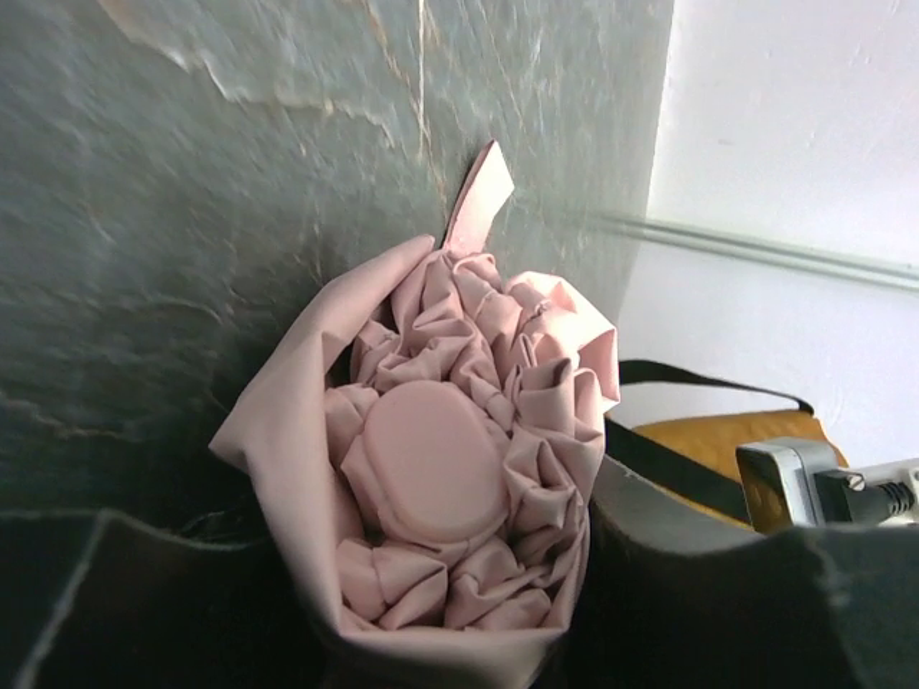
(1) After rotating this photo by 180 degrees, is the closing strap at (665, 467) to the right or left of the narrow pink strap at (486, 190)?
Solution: left
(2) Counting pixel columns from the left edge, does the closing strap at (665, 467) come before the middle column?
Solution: no
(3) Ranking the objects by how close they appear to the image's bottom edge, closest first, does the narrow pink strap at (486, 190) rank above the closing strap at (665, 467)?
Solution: no
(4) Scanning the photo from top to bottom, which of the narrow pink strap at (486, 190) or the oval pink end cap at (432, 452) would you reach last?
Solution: the oval pink end cap
